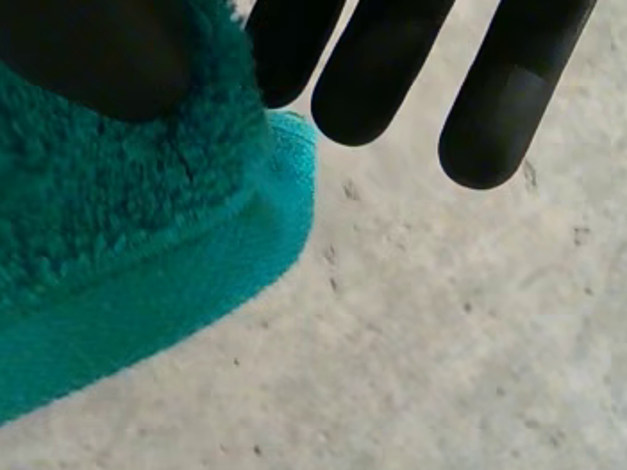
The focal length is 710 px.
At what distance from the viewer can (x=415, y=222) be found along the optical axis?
2.046 ft

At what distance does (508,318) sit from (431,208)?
0.118 meters

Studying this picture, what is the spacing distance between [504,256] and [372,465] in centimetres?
21.4

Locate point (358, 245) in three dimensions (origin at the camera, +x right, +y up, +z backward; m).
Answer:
(0.037, -0.008, -0.606)

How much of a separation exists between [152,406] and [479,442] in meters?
0.275

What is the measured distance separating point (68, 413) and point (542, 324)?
40.6 centimetres

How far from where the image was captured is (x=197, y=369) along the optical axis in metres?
0.555

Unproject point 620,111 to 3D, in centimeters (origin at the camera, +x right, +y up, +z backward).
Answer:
(29.6, 12.0, -69.2)

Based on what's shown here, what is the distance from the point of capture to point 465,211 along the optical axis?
638mm

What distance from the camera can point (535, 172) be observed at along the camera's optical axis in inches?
26.04

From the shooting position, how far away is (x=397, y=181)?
24.53 inches

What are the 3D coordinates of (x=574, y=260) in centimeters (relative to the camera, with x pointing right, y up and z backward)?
(23.6, -2.1, -66.3)

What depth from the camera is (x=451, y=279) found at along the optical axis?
0.628 m

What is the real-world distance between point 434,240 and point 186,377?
242mm

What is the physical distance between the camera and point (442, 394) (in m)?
0.615

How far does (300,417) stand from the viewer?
0.575 m

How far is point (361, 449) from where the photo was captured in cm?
58.6

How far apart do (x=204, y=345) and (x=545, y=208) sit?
33.3cm
